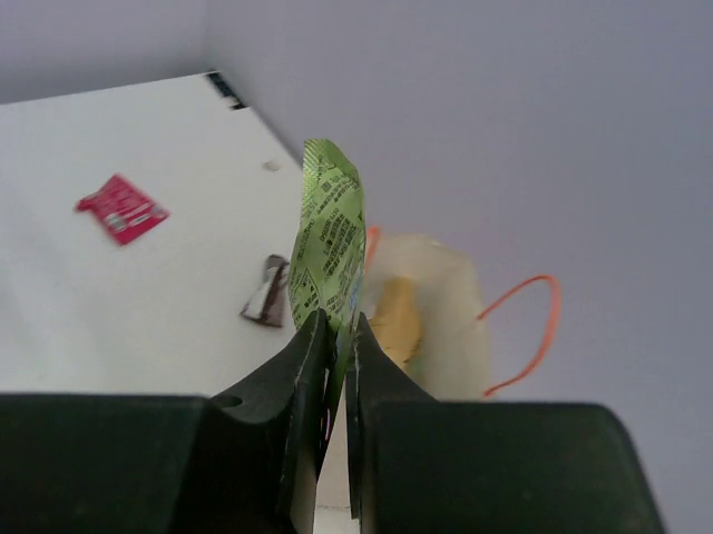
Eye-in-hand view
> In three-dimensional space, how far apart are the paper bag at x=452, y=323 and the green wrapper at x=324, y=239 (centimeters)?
Roughly 32.4 centimeters.
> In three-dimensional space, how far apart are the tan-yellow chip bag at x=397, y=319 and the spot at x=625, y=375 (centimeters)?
Roughly 30.0 centimeters.
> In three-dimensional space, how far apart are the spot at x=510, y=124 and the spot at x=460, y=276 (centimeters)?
Roughly 19.1 centimeters.
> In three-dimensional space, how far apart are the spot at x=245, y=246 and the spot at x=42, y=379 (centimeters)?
Roughly 31.2 centimeters.
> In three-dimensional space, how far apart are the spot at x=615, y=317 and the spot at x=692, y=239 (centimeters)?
Roughly 12.0 centimeters.
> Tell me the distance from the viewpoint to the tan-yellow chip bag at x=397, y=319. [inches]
It's roughly 16.9 inches from the lens.
